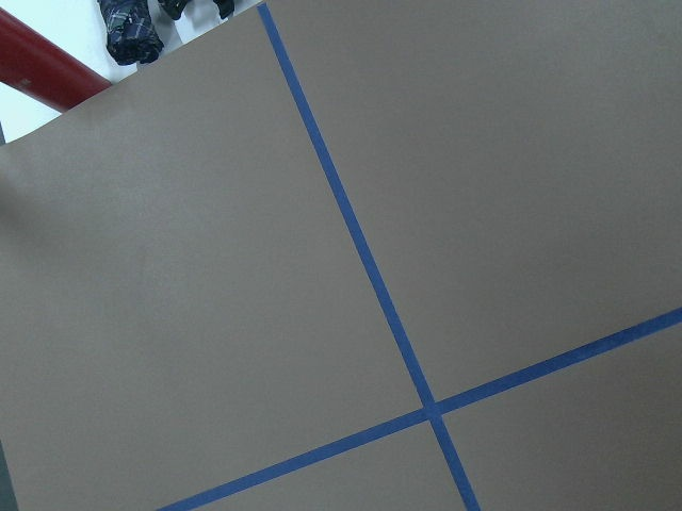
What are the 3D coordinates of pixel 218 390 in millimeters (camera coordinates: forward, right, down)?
(435, -108, 116)

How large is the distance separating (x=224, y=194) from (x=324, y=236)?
10.5 centimetres

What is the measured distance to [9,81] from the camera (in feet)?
1.623

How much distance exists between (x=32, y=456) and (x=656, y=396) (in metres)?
0.543

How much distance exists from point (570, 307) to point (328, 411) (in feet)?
0.684

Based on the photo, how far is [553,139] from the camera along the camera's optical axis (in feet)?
1.298

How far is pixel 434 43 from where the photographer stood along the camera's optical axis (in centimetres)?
42.8

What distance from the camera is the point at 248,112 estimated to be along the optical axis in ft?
1.511

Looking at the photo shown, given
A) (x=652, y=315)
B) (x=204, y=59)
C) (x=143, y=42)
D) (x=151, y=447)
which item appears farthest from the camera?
(x=143, y=42)

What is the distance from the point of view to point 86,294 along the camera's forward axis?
0.477m

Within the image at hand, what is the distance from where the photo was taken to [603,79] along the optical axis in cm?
39.3

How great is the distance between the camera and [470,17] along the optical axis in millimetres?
423

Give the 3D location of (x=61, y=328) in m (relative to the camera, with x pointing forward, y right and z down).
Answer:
(0.479, -0.271, 0.068)

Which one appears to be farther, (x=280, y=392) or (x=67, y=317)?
(x=67, y=317)

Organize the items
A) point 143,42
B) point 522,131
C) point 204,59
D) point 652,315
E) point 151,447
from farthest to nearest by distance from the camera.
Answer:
point 143,42
point 204,59
point 151,447
point 522,131
point 652,315

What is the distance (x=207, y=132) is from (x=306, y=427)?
0.929ft

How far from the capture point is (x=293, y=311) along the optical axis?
0.428 m

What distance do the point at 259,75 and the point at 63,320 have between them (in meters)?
0.302

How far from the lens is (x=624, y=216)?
1.237ft

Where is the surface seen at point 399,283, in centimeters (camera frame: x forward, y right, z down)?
(41.0, 4.8, 2.1)

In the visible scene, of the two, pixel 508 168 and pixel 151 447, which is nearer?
pixel 508 168

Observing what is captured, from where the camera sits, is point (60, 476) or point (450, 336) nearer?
point (450, 336)

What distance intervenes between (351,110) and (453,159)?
101mm
